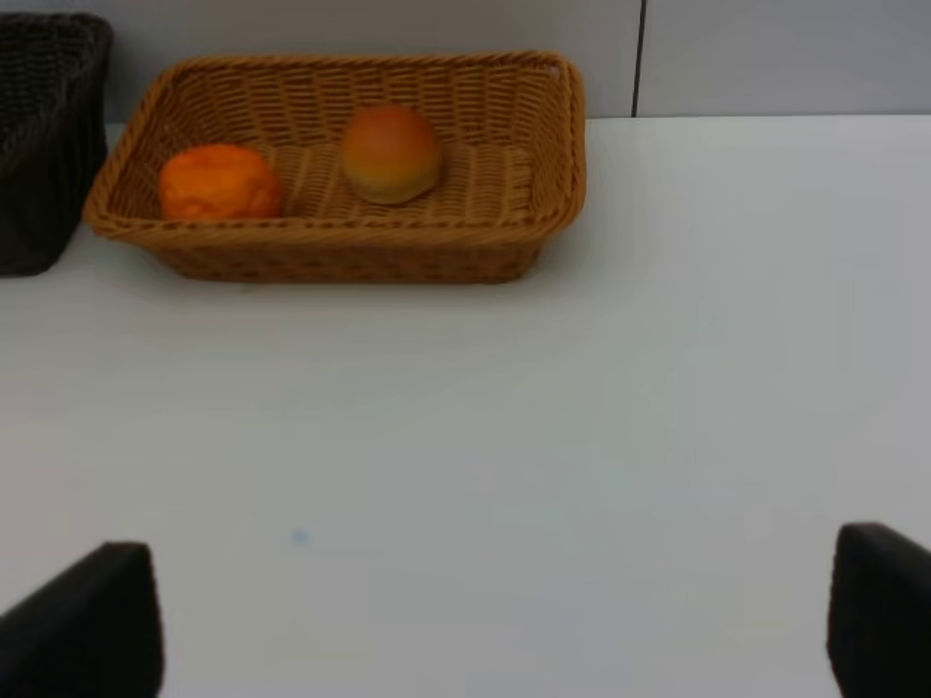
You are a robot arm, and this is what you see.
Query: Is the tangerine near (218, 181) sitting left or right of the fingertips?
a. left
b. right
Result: a.
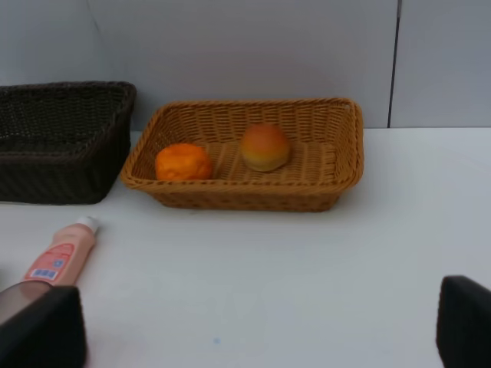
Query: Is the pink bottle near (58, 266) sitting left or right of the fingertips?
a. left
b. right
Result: a.
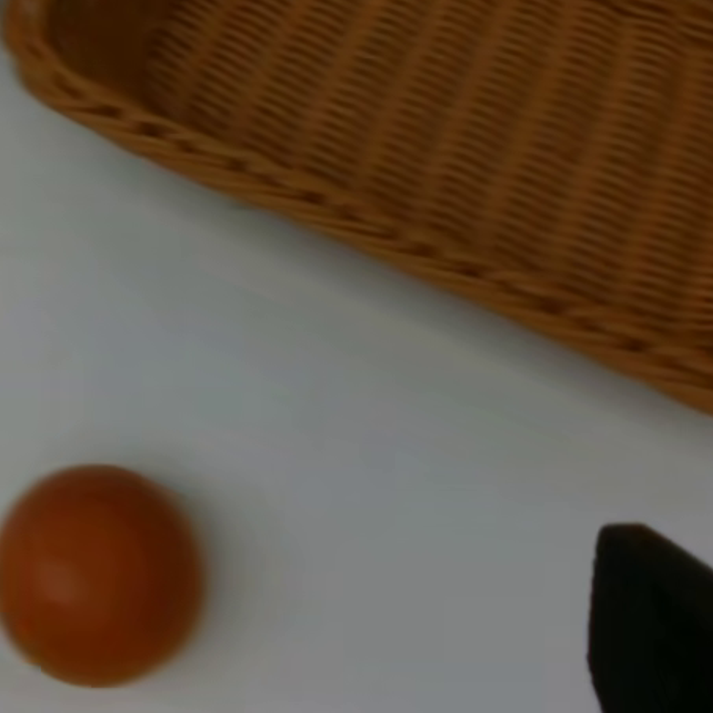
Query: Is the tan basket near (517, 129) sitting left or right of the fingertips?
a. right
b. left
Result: a.
